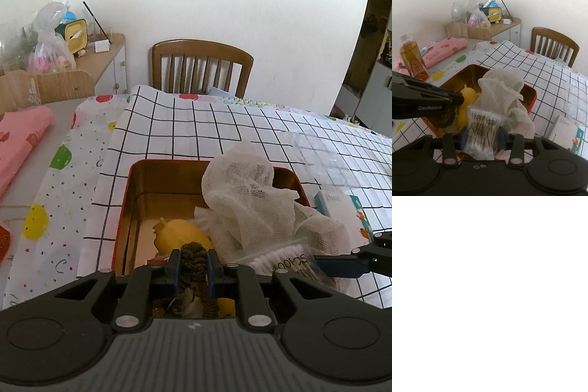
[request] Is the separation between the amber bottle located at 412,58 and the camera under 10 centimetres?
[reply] no
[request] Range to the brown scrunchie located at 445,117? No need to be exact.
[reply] 19 centimetres
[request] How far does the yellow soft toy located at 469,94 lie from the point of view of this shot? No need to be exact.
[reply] 23 centimetres
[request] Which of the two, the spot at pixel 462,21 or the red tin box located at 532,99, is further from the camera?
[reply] the spot at pixel 462,21
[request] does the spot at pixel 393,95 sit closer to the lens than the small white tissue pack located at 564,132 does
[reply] yes
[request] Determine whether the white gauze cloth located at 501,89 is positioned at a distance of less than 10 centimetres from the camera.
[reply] no
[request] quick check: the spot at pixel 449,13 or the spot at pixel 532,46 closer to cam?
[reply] the spot at pixel 449,13
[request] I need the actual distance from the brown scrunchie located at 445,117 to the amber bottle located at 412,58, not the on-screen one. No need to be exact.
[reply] 23 centimetres
